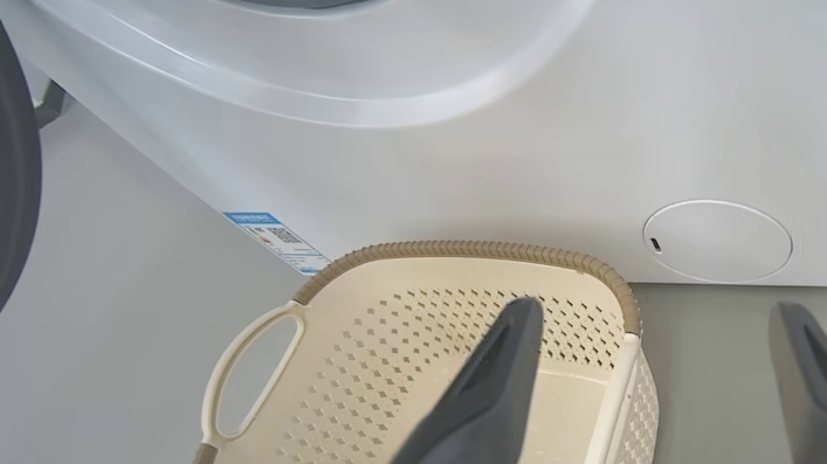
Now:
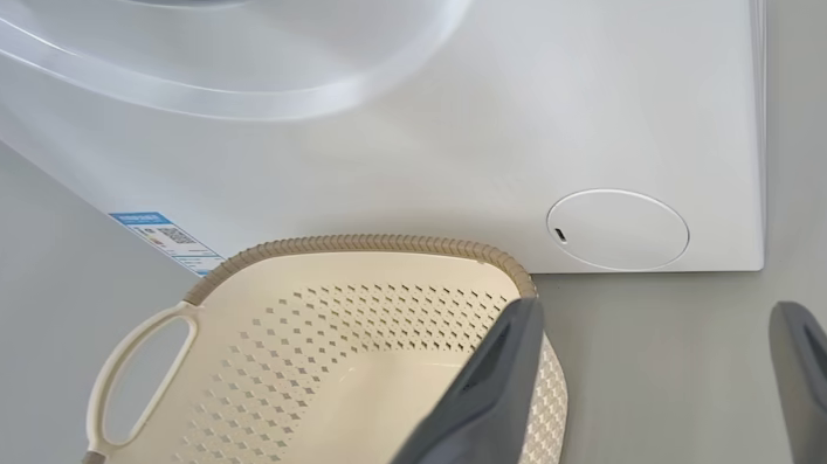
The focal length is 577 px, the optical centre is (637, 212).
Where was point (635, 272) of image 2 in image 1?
[729, 285]
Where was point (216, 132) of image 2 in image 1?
[329, 137]
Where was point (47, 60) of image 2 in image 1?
[175, 67]
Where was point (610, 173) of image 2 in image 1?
[714, 183]
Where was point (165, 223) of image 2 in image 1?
[274, 223]
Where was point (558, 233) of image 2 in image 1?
[653, 243]
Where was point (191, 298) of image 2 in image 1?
[299, 298]
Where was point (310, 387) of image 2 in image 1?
[404, 386]
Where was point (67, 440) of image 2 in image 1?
[184, 433]
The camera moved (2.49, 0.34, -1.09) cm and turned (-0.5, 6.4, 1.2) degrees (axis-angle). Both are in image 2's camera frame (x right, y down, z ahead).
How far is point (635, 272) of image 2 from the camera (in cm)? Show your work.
Match in image 1: (729, 285)
Lens distortion: small
With the camera's turn undone = (729, 285) rotated by (0.5, -6.4, -1.2) degrees = (665, 278)
Disparity in x = 665 − 635 = 30 px
Pixels from centre = 665 − 637 = 28 px
Depth = (focal length × move right − pixels from centre × move ahead) ÷ disparity = (577 × 2.49 − 28 × (-1.09)) ÷ 30 = (1436.73 − (-30.52)) ÷ 30 = 1467.25 ÷ 30 = 48.9 cm
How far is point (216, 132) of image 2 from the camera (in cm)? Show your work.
Match in image 1: (329, 137)
Lens distortion: too large to triangulate
Depth by eye ≈ 38.5 cm
